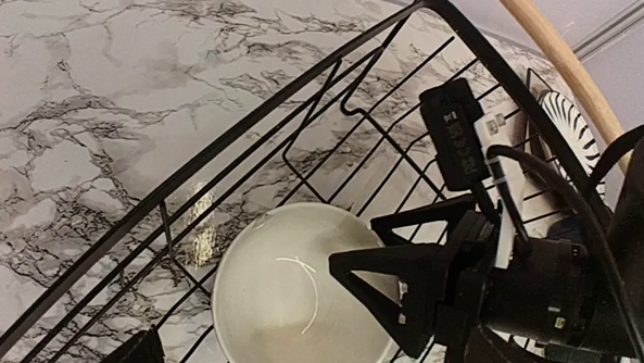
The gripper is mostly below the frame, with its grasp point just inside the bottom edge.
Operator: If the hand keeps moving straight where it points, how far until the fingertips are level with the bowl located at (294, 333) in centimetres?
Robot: 10.5 cm forward.
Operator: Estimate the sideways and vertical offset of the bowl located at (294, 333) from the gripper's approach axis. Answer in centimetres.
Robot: Shift 1.2 cm left and 12.0 cm down.
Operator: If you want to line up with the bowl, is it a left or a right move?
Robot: Easy: left.
